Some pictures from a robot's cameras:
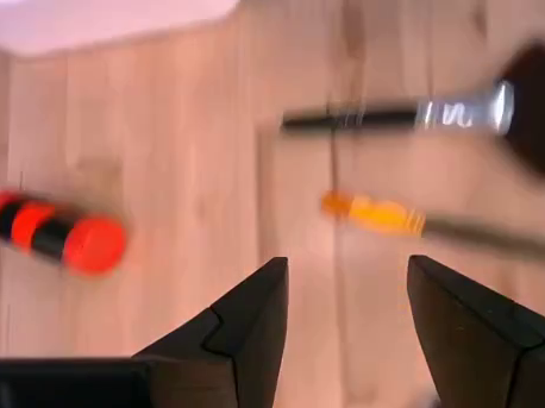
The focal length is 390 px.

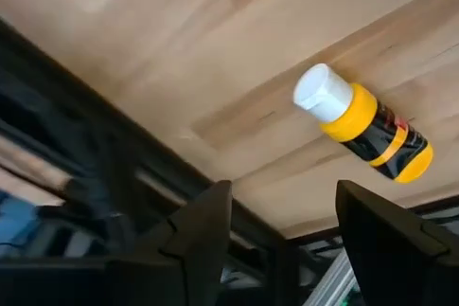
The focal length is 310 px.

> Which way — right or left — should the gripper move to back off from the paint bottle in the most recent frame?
Left.
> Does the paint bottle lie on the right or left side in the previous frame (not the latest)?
Left.
